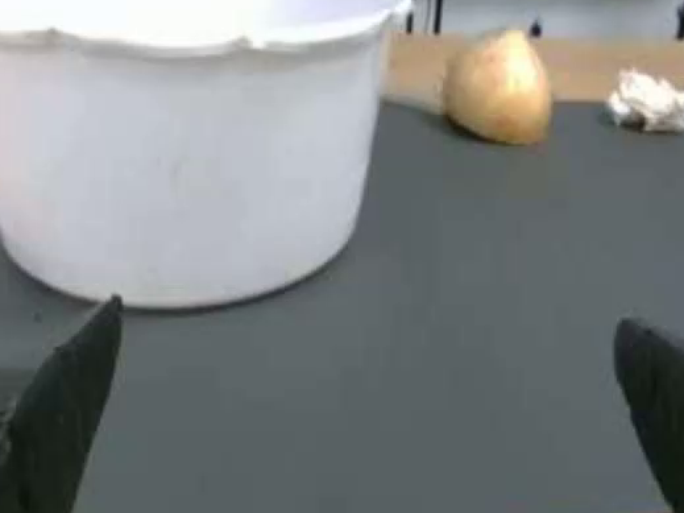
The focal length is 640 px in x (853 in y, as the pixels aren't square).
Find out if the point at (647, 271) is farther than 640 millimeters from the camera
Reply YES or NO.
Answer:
NO
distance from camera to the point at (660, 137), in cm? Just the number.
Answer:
49.4
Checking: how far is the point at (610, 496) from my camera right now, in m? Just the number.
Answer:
0.210
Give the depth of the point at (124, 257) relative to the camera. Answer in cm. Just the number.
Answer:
25.7
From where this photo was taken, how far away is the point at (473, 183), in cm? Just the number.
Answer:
40.7
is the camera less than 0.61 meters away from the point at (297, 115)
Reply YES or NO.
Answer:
YES
